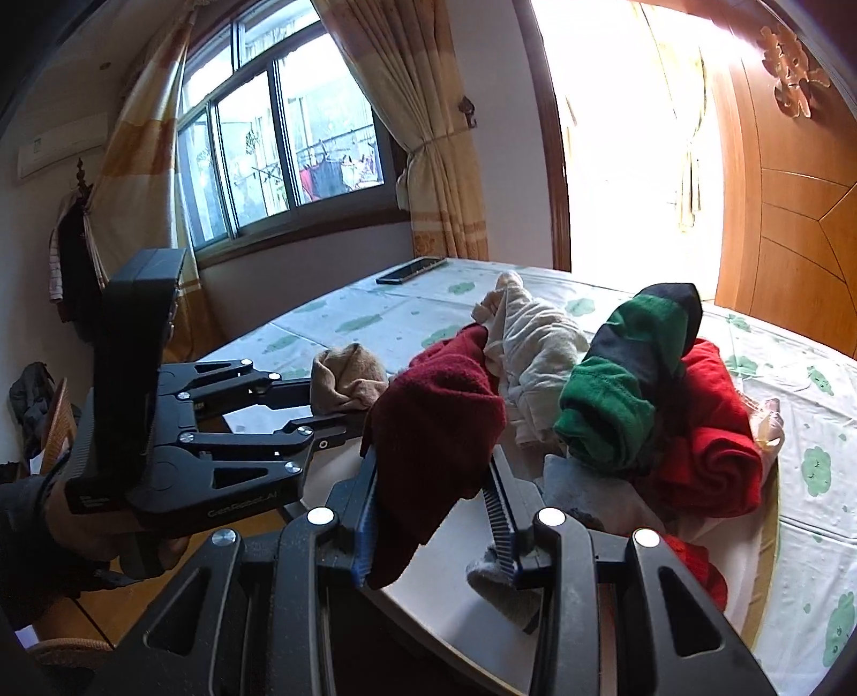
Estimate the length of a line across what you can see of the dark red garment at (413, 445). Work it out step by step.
Physical size ~ 4.4 cm
Edges: (372, 406), (470, 498)
Size in the image = sqrt((470 - 372)**2 + (498 - 406)**2) = 134 px
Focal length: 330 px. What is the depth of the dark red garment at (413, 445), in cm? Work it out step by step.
Depth = focal length * physical size / size in the image = 330 * 4.4 / 134 = 10.8 cm
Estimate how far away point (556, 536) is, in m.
0.068
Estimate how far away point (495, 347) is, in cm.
25.4
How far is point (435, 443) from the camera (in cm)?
9.8
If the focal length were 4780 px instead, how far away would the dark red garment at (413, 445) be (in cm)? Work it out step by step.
Depth = focal length * physical size / size in the image = 4780 * 4.4 / 134 = 157.0 cm
